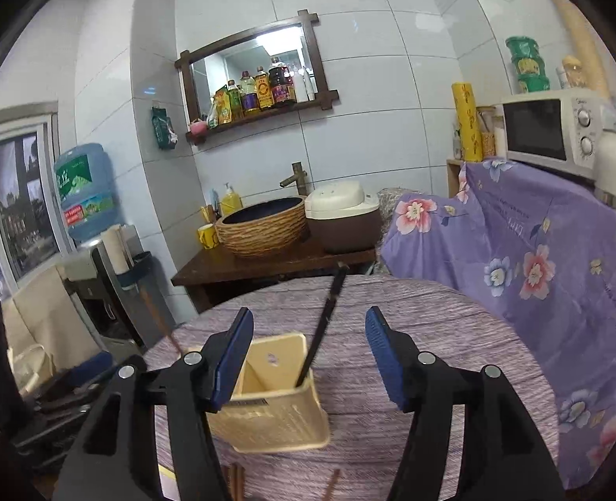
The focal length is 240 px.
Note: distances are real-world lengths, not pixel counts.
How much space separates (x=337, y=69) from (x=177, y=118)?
831 mm

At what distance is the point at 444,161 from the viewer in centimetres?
102.4

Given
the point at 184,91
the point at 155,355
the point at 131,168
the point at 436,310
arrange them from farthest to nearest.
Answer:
the point at 184,91
the point at 131,168
the point at 155,355
the point at 436,310

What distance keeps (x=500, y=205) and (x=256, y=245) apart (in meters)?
0.886

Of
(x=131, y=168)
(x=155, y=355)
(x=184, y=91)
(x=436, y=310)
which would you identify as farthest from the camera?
(x=184, y=91)

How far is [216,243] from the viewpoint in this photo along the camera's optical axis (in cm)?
113.1

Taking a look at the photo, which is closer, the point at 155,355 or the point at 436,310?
the point at 436,310

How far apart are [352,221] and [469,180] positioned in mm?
601

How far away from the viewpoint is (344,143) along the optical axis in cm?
104.9

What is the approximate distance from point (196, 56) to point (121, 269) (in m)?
1.112

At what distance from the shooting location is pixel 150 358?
1.416 ft

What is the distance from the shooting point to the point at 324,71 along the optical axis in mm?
889

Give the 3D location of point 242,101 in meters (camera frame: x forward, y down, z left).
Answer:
(0.928, -0.685, 0.303)

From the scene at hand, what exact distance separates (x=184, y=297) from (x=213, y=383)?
1.072 metres

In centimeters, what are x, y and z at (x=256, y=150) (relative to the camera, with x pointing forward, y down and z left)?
(109.5, -49.0, 25.4)

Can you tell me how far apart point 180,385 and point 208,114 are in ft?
3.992

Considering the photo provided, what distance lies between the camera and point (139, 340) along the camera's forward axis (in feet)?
2.579

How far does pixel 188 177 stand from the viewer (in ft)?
3.524

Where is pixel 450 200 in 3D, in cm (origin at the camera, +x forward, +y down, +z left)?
(72.8, -17.4, -49.9)

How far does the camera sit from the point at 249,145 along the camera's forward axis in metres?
1.088

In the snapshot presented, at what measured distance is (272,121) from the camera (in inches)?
40.68

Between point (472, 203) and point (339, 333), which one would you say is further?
point (472, 203)

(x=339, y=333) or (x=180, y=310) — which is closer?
(x=339, y=333)
